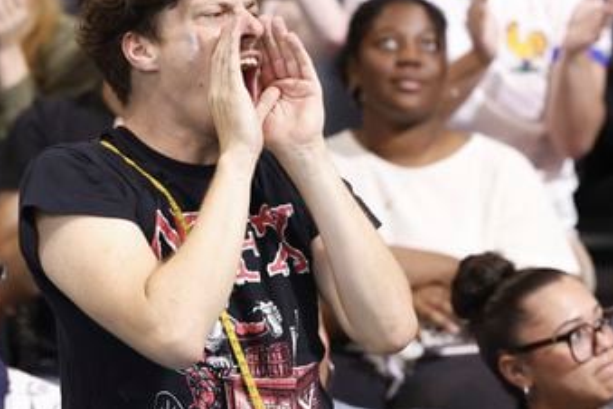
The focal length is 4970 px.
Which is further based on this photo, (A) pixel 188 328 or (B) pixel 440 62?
(B) pixel 440 62

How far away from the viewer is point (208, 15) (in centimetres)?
645

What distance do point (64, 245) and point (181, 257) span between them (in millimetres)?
224

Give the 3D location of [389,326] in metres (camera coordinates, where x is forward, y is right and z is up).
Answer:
(6.34, 0.11, -0.16)

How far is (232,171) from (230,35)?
0.22 m

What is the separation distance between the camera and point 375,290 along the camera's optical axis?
20.6 ft

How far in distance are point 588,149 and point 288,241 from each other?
5.72 meters

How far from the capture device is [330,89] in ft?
40.2

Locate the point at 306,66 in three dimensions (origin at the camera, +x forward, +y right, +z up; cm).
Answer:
(644, 0, 18)

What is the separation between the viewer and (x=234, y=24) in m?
6.34

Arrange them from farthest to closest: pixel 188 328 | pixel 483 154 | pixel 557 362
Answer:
pixel 483 154
pixel 557 362
pixel 188 328

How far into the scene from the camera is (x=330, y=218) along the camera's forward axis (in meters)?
6.27

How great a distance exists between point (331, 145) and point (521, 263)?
0.75 metres

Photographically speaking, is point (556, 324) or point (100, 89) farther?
point (100, 89)

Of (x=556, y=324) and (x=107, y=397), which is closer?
(x=107, y=397)

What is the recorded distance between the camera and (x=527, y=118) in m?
12.0

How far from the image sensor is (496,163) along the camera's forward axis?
10970 millimetres

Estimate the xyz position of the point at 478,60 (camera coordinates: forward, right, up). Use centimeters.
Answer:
(1164, 40, 34)

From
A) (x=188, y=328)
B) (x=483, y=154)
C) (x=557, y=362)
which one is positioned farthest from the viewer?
(x=483, y=154)

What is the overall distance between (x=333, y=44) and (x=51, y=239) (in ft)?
19.4

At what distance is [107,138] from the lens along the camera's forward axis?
6.54 meters

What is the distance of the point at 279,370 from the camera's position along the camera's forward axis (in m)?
6.30

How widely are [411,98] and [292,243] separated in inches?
178
